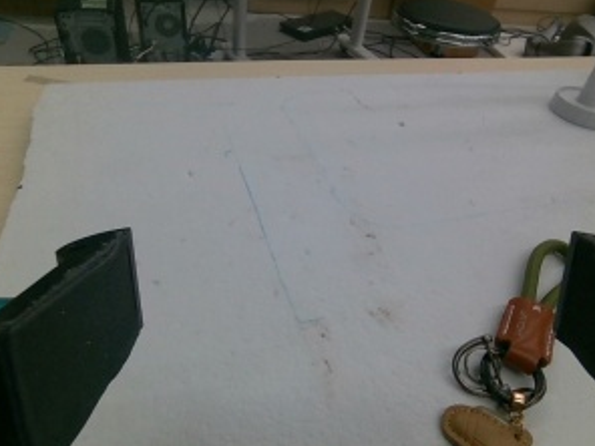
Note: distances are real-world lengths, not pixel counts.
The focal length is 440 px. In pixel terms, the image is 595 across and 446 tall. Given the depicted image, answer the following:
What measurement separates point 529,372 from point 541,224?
0.417ft

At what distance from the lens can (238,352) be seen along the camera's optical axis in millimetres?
196

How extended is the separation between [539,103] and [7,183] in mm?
457

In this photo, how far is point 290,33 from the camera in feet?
7.382

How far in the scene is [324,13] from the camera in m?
2.231

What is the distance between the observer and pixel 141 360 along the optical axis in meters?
0.188

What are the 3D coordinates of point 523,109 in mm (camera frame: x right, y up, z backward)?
(214, 108, -408)

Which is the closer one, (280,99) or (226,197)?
(226,197)

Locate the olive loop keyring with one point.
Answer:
[509, 348]

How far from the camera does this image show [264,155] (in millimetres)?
309

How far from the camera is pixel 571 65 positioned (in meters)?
0.557

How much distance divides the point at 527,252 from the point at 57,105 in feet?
1.126

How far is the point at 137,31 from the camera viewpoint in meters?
1.530

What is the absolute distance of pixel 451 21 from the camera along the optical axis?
4.084ft

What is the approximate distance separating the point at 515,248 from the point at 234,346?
17.9 centimetres

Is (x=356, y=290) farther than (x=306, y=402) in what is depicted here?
Yes

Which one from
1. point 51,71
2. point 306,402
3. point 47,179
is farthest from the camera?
point 51,71

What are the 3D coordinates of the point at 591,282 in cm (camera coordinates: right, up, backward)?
(5.8, -1.2, -8.5)
